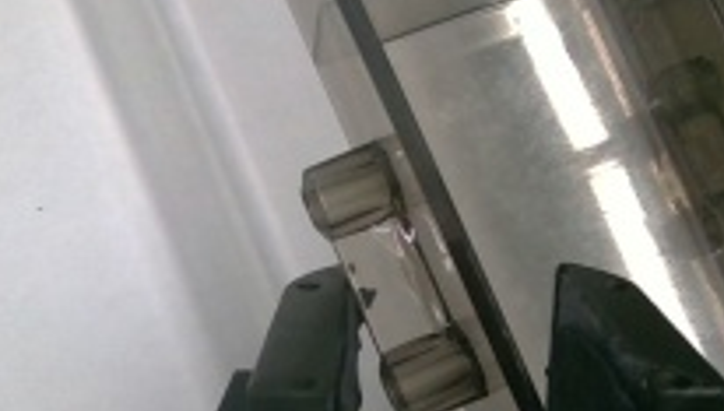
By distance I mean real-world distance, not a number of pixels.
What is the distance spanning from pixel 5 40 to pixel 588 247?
0.11 metres

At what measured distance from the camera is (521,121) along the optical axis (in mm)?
151

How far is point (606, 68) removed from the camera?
6.20 inches

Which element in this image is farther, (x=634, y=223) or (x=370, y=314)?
(x=634, y=223)

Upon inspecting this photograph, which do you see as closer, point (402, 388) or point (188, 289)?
point (402, 388)

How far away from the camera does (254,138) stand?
145 mm

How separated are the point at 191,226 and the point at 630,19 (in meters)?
0.10

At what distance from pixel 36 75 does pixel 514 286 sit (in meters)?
0.09

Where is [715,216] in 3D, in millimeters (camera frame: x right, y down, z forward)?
(70, 2, 149)

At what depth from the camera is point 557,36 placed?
15.8 centimetres

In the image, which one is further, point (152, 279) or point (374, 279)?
point (152, 279)

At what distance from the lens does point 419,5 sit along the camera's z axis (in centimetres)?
15.3

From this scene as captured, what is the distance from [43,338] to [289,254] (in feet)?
0.14

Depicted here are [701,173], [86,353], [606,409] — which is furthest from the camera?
[701,173]

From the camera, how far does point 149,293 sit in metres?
0.13

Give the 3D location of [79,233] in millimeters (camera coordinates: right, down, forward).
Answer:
(-49, 5, 135)

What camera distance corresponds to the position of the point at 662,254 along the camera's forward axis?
0.15 metres

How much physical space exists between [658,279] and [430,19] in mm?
67

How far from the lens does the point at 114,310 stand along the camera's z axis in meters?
0.13

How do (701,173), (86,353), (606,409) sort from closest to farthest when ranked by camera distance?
(606,409) < (86,353) < (701,173)

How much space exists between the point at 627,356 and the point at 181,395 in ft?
0.27

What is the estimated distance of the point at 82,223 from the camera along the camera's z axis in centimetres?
13.6

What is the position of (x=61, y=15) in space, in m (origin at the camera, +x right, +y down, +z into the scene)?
(-0.055, -0.034, 0.145)
